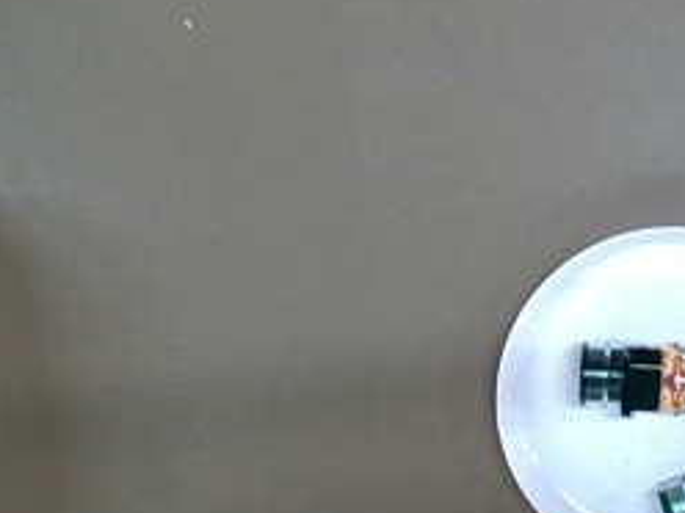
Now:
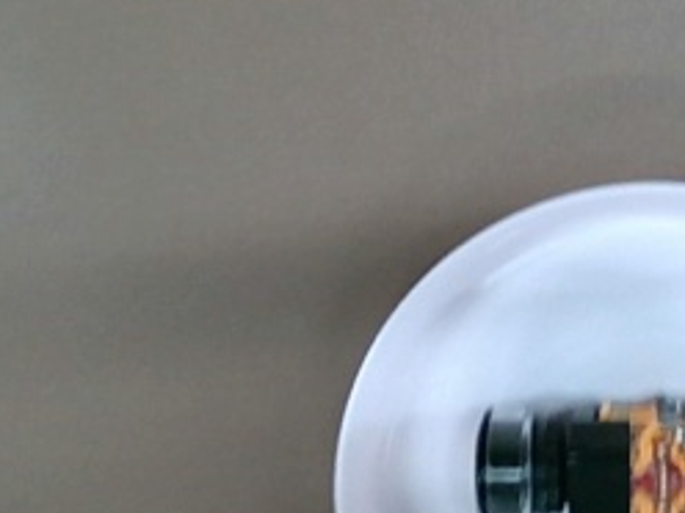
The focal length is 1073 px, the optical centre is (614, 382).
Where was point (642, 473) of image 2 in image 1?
[667, 375]
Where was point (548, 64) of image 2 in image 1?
[628, 165]
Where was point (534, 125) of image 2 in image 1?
[619, 195]
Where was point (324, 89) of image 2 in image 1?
[509, 169]
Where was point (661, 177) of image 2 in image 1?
[683, 227]
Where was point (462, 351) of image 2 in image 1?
[571, 312]
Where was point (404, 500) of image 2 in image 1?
[532, 393]
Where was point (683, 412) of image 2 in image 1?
out of view
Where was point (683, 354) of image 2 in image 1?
out of view
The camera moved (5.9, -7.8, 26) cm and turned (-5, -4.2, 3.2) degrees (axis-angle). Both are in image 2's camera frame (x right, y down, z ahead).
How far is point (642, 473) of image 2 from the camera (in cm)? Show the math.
Same point in image 1: (667, 375)
Lens distortion: small
With the camera's turn undone = (667, 375) rotated by (5, 4.2, -3.2) degrees = (744, 276)
Shift in y = 276 - 473 = -197 px
Pixels from centre = 276 - 382 = -106 px
Depth = (focal length * move down - pixels from centre * move ahead) / shift = (1073 * (-7.8) - (-106) * 26) / (-197) = (-8369.4 - (-2756)) / (-197) = -5613.4 / (-197) = 28.5 cm
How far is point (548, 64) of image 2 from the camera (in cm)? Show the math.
Same point in image 1: (628, 165)
Lens distortion: small
With the camera's turn undone = (628, 165) rotated by (5, 4.2, -3.2) degrees = (693, 62)
Shift in x = 693 - 548 = 145 px
Pixels from centre = 693 - 614 = 79 px
Depth = (focal length * move right - pixels from centre * move ahead) / shift = (1073 * 5.9 - 79 * 26) / 145 = (6330.7 - 2054) / 145 = 4276.7 / 145 = 29.5 cm
